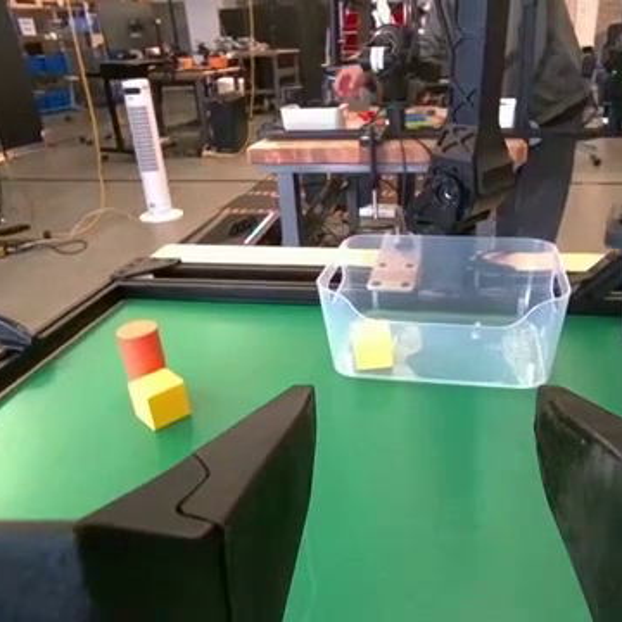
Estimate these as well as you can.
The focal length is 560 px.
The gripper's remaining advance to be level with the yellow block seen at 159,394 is 25.8cm.
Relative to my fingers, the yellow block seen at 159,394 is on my left.
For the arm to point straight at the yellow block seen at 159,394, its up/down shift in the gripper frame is 13.3cm down.
